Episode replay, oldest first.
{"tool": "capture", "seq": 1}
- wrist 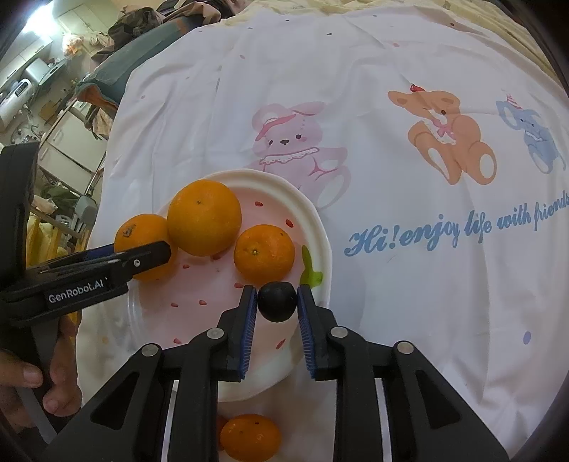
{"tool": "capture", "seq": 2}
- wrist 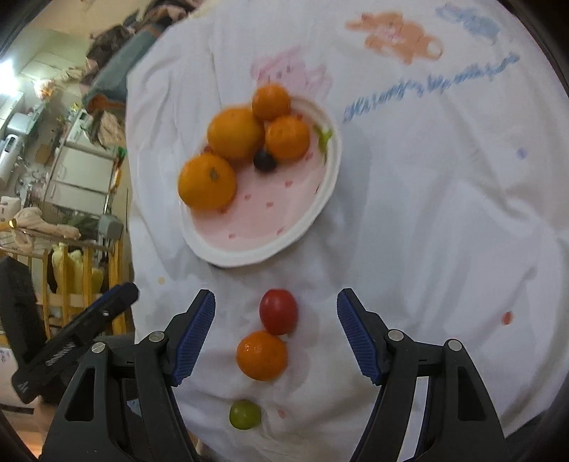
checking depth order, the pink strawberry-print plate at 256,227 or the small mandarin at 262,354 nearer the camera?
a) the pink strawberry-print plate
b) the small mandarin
b
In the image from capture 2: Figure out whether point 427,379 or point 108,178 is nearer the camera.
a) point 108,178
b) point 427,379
b
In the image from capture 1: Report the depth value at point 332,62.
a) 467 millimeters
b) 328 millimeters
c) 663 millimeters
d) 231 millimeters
d
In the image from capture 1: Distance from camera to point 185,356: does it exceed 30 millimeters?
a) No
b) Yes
b
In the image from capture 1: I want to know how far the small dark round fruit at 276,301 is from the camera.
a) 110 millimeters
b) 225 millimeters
a
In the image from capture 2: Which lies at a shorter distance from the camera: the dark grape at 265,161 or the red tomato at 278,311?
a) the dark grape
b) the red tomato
b
